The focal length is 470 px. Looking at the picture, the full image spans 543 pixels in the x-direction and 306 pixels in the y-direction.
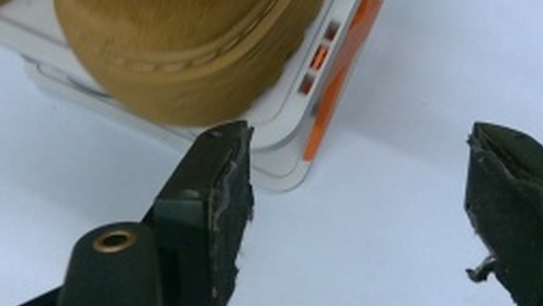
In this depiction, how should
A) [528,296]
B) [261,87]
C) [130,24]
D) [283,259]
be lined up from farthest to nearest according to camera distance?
1. [283,259]
2. [261,87]
3. [130,24]
4. [528,296]

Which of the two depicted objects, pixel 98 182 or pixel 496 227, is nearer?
pixel 496 227

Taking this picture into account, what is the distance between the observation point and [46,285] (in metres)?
0.362

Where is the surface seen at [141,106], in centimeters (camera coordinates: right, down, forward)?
(-4.8, -1.8, 18.0)

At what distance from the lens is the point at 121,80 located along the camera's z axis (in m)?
0.166

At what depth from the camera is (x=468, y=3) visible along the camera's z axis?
373 millimetres

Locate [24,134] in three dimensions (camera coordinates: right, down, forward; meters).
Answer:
(-0.191, -0.015, 0.384)

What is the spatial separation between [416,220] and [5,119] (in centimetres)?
32.9

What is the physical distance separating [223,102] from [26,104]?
27.3 cm

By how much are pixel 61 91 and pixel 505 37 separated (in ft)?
1.175

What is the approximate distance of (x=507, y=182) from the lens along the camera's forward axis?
78 millimetres

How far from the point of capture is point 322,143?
1.188 ft

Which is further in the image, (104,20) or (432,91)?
(432,91)

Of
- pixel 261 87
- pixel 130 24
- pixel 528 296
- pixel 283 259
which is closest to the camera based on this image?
pixel 528 296

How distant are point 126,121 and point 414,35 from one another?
240 millimetres

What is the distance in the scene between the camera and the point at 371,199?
0.352 m

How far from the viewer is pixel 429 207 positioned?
13.65 inches

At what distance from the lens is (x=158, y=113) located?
18.2cm

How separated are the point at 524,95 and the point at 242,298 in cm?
26.9

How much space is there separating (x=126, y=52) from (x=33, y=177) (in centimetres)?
26.5

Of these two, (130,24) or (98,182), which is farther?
(98,182)

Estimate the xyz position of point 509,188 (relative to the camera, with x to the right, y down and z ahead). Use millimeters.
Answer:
(41, 6, 78)

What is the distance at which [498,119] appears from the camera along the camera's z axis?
1.161ft
